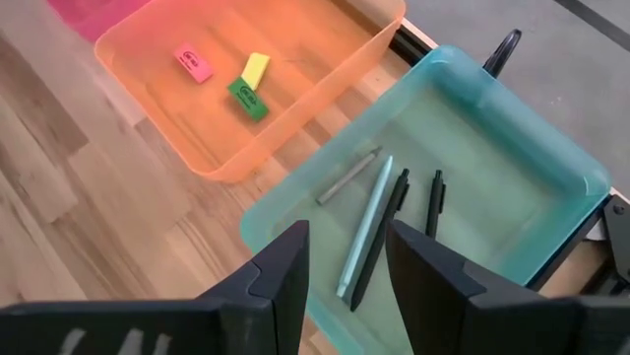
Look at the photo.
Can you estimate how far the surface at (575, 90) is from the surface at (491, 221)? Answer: 54.6 inches.
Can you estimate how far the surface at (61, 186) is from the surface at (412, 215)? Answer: 14.4 inches.
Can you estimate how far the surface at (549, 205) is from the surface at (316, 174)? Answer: 9.3 inches.
